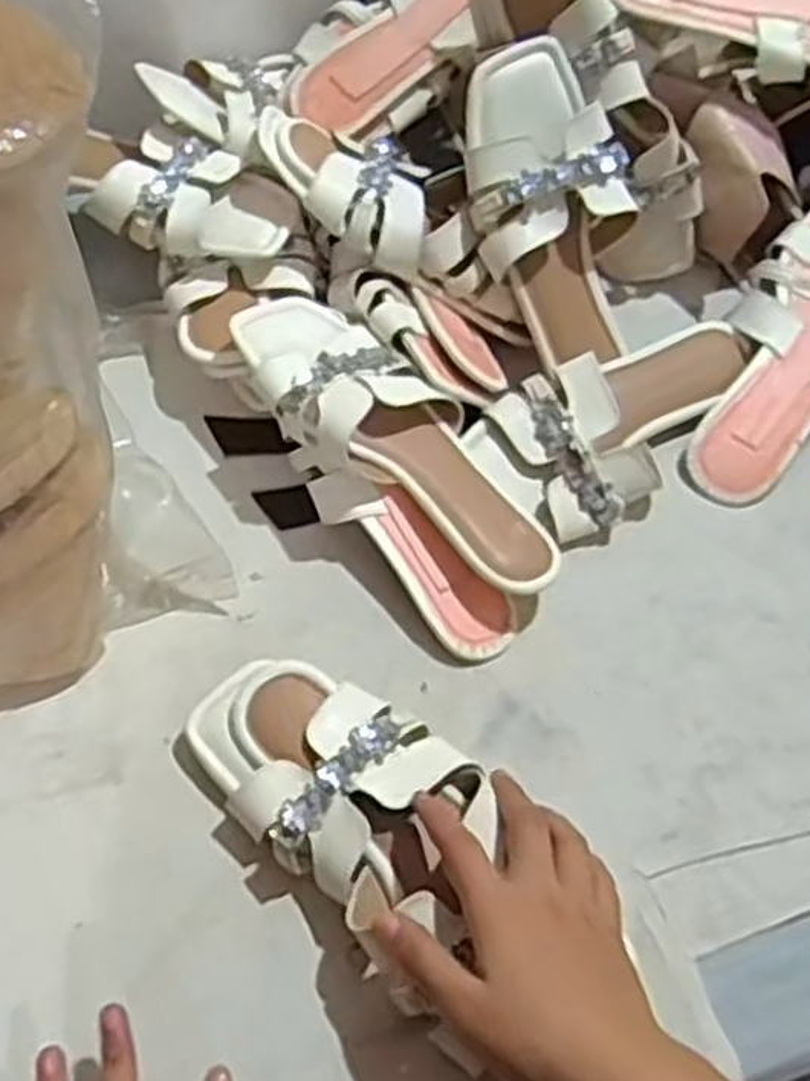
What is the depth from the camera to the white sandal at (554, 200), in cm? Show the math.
Opposite edges: (543, 37), (601, 364)
Actual span parallel to the image plane: about 21.2 cm
Apparent span = sqrt((601 - 543)^2 + (364 - 37)^2) = 332 px
Focal length: about 1070 px
Depth = focal length * actual span / apparent span = 1070 * 21.2 / 332 = 68.3 cm
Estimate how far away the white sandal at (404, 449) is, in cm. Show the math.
Opposite edges: (240, 312), (556, 575)
Actual span parallel to the image plane: about 24.3 cm
Apparent span = sqrt((556 - 240)^2 + (575 - 312)^2) = 411 px
Depth = focal length * actual span / apparent span = 1070 * 24.3 / 411 = 63.3 cm
